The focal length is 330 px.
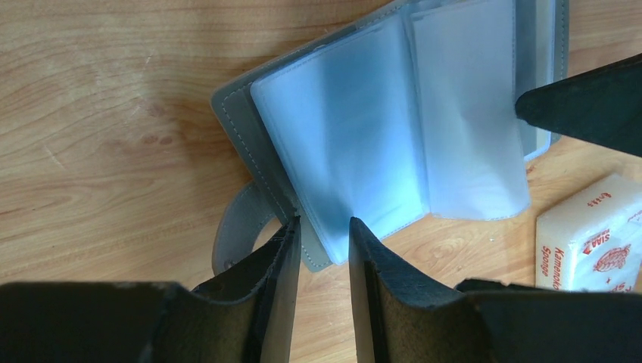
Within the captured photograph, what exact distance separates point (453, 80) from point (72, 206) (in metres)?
0.15

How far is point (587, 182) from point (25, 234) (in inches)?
11.96

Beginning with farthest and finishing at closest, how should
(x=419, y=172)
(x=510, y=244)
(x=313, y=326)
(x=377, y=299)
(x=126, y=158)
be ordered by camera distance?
(x=510, y=244) > (x=313, y=326) > (x=419, y=172) > (x=126, y=158) > (x=377, y=299)

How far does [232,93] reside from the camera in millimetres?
115

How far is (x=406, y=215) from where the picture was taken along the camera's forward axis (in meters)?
0.16

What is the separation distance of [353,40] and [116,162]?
96 mm

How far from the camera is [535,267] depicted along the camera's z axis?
0.25 metres

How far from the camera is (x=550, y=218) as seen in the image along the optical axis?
0.687ft

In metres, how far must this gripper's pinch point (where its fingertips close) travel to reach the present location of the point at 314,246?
0.01

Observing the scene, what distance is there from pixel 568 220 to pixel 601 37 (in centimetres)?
10.5

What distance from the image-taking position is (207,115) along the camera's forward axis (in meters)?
0.12

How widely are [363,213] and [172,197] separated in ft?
0.27

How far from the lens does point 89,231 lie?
4.92 inches

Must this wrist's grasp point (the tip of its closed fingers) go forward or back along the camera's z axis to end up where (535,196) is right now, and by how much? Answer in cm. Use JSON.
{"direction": "forward", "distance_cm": 5.8}

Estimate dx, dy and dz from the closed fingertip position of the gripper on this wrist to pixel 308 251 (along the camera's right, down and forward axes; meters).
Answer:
(-0.007, 0.015, 0.008)

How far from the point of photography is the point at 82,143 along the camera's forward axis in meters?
0.11

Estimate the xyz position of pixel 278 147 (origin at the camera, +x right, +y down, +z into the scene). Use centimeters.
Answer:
(-1.8, -1.4, 12.3)

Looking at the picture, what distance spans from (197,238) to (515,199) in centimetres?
14.7

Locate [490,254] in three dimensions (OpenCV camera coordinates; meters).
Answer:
(0.110, 0.047, 0.219)

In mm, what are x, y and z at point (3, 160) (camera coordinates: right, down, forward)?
(-106, -8, 106)

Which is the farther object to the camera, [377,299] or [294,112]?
[294,112]

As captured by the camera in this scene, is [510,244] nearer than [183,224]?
No

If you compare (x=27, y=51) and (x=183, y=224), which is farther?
(x=183, y=224)

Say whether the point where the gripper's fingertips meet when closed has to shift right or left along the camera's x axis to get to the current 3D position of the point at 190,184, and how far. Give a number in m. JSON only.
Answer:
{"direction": "left", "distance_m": 0.053}

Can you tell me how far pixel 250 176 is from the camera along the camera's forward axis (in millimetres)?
137

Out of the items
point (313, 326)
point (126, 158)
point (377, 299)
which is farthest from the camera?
point (313, 326)

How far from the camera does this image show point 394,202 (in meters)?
0.15
